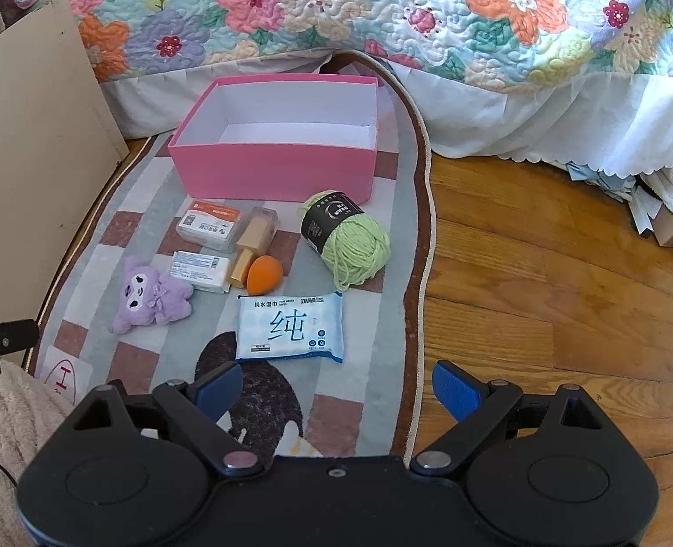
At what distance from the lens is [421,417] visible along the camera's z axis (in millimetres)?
318

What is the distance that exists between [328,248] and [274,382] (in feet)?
0.504

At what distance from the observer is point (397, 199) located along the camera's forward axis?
0.462 meters

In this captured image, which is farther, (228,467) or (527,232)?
(527,232)

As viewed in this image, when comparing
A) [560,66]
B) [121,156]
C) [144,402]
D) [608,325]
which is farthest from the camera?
[121,156]

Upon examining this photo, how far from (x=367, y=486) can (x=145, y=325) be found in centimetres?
39.4

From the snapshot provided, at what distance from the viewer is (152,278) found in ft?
1.221

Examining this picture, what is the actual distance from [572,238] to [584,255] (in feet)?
0.117

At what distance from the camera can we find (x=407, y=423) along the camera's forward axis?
0.314 meters

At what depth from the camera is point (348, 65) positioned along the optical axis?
1.658 ft

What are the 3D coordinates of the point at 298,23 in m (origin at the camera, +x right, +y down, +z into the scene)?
(-0.061, -0.408, 0.417)

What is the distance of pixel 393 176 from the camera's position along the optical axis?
486mm

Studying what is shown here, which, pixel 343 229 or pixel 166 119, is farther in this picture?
pixel 166 119

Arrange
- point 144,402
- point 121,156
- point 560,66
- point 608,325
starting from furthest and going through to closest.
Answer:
point 121,156 → point 608,325 → point 560,66 → point 144,402

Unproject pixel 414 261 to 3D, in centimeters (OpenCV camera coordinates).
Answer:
(10.0, -1.5, 41.3)

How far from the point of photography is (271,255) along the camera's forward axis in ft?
1.341

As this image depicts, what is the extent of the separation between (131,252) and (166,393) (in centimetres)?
41.9

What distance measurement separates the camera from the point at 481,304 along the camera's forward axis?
0.389m

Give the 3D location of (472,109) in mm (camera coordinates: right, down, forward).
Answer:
(201, -246, 412)

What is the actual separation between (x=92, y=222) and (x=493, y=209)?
66.4cm

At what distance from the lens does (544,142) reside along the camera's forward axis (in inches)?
17.81

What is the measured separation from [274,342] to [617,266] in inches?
23.29

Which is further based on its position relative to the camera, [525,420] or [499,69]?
[499,69]
